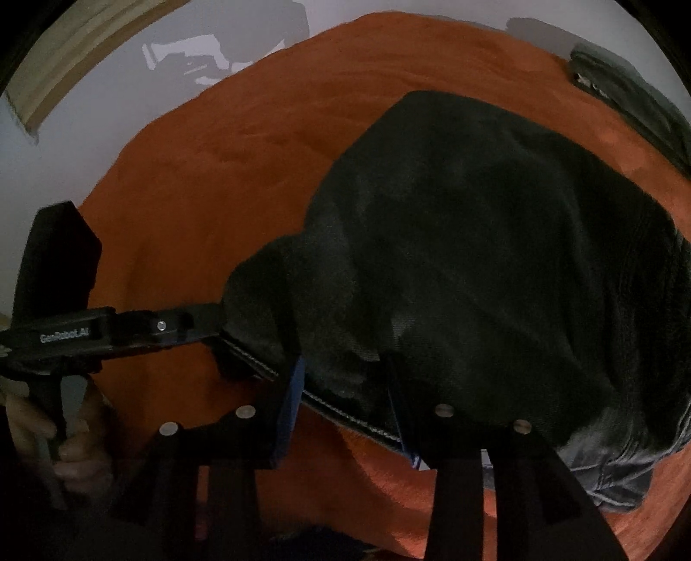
depth from camera for the point at [189, 182]
Answer in cm.
Approximately 30.1cm.
depth from camera for the point at [495, 101]
Answer in cm.
Approximately 28.4cm.
depth from camera for the point at [356, 100]
Answer in cm.
Approximately 32.6cm.
